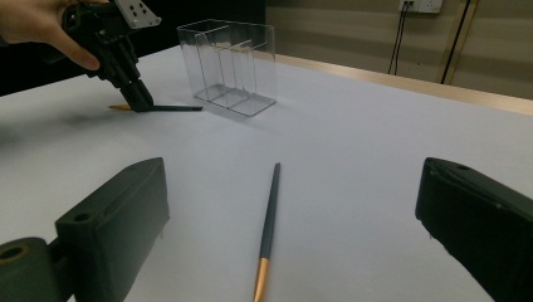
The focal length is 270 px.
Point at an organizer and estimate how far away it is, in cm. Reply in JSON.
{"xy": [228, 49], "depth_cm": 31.5}
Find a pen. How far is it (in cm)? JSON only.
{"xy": [267, 237], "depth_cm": 20.0}
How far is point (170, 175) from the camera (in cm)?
27.1
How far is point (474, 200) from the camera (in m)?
0.069
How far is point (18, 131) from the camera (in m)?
0.365
